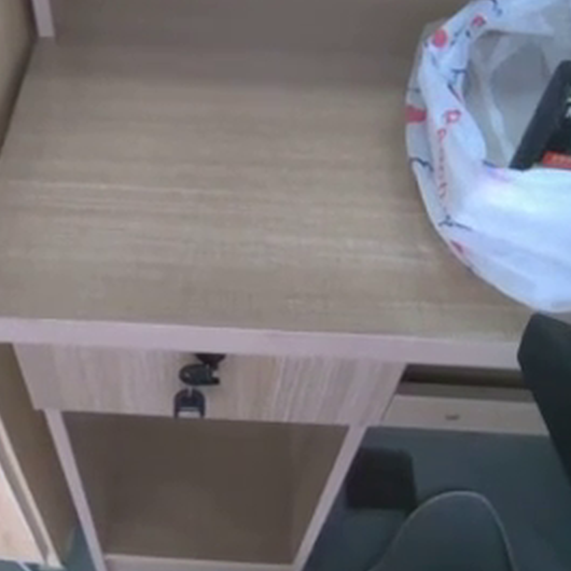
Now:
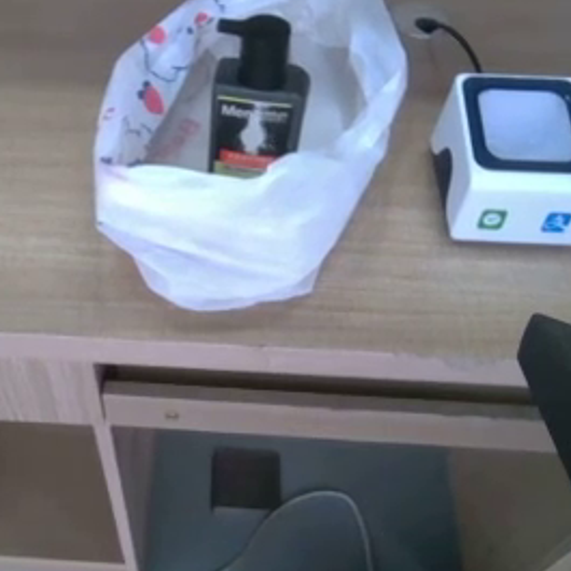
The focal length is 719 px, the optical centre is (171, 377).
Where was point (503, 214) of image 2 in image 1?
out of view
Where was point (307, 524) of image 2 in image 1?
[446, 524]
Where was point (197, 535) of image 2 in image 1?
[338, 535]
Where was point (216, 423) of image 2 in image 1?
[492, 424]
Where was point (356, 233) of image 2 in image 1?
out of view
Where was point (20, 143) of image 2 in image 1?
[301, 144]
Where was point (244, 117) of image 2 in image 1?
out of view
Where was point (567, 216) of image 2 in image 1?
out of view
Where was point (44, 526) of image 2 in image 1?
[202, 528]
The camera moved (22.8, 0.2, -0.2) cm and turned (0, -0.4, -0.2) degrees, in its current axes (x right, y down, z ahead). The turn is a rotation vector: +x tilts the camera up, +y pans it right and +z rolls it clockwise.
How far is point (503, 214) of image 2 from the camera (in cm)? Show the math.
In image 1: out of view, so can't triangulate
Estimated depth ≈ 48.7 cm
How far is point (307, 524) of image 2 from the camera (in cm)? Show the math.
In image 1: (446, 524)
Lens distortion: small
Corrected for the turn = (446, 524) rotated by (0, 0.4, 0.2) degrees = (451, 525)
Shift in x = 451 - 307 = 144 px
Pixels from centre = 451 - 171 = 280 px
Depth = (focal length * move right - pixels from centre * move ahead) / shift = (719 * 22.8 - 280 * (-0.2)) / 144 = (16393.2 - (-56)) / 144 = 16449.2 / 144 = 114.2 cm
